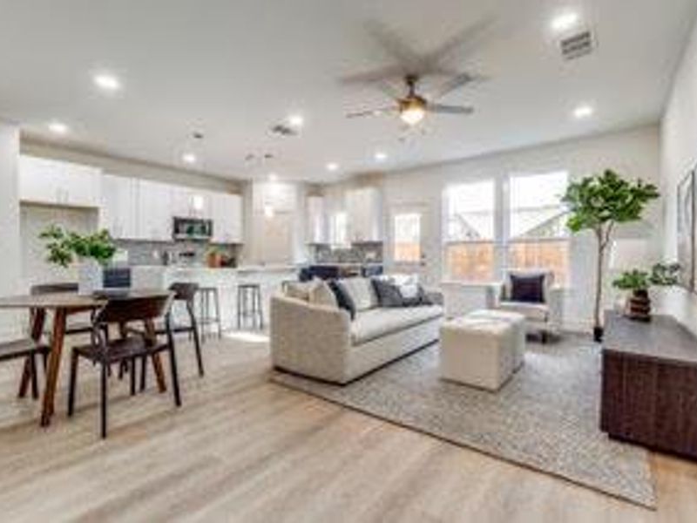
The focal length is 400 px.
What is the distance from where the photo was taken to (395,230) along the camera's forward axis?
7893 millimetres

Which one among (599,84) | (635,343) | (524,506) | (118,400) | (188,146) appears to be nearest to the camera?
(524,506)

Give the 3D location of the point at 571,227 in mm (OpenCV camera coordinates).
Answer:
(2678, -412, 4879)

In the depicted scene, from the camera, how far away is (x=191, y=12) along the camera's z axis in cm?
273

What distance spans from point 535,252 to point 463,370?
3.59 m

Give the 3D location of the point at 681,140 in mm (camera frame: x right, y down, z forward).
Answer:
(3011, -1090, 3692)

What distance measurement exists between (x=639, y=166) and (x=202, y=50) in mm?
5508

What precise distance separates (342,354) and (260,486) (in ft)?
4.91

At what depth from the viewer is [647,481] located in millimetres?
2041

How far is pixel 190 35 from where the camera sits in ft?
9.85

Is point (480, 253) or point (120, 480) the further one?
point (480, 253)

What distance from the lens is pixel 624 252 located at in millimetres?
4051

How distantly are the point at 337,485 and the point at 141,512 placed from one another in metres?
0.90

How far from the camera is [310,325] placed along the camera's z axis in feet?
11.8

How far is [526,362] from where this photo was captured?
417 centimetres

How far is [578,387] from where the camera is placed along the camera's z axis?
11.1 feet

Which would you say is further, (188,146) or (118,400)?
(188,146)

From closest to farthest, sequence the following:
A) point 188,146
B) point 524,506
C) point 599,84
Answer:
1. point 524,506
2. point 599,84
3. point 188,146

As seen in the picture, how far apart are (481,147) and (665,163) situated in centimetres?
229

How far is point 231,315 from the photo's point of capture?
6.05 m

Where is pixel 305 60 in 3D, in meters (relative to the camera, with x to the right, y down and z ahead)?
(-0.37, -1.70, 3.42)

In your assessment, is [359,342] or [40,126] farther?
[40,126]

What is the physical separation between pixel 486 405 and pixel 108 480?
2.45 m
